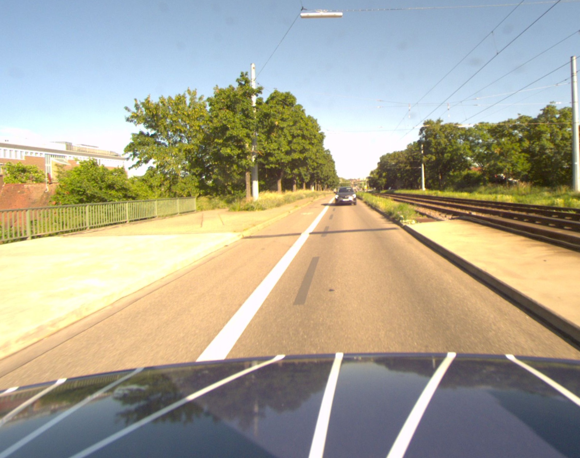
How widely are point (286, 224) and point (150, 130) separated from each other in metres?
19.3

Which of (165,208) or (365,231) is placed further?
(165,208)

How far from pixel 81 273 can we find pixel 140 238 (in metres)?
4.66

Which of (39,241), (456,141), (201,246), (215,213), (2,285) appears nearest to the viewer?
(2,285)

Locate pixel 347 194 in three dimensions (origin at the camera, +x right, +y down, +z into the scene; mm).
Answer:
(5143, -3003, 28380)

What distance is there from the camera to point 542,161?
33654mm

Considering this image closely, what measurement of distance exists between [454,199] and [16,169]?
69298 millimetres

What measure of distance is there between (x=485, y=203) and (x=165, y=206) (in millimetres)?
18917

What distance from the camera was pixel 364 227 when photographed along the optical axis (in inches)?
530

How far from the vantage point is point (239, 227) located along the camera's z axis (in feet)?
46.4

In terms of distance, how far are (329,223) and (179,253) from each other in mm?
7608

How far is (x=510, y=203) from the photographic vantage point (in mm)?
17901

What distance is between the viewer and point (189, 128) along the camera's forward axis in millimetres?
29480

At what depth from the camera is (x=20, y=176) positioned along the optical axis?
210 feet

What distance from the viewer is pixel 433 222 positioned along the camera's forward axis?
12797 mm

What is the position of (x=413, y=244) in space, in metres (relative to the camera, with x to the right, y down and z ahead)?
(3.55, 0.44, 9.10)

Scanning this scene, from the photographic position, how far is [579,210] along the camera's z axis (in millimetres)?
12092

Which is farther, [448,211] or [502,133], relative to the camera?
[502,133]

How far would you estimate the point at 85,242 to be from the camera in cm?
1144

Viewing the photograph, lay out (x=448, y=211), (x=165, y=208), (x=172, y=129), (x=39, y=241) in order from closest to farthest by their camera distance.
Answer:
(x=39, y=241) < (x=448, y=211) < (x=165, y=208) < (x=172, y=129)

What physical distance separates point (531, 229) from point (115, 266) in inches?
428

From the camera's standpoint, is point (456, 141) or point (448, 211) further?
point (456, 141)

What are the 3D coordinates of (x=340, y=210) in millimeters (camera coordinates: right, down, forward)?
(3676, -1322, 22924)
